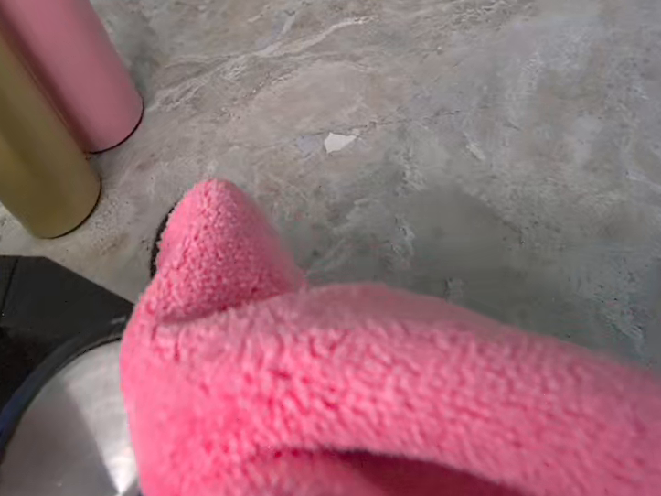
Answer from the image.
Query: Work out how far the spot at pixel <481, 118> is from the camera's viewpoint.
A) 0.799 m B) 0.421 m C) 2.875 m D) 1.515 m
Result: B
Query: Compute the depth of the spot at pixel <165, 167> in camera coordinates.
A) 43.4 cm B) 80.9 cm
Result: A
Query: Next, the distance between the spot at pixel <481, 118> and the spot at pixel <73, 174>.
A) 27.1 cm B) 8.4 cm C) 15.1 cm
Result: A
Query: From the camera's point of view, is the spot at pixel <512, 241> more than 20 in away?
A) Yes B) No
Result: B
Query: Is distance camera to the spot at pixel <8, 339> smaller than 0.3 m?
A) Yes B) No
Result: A
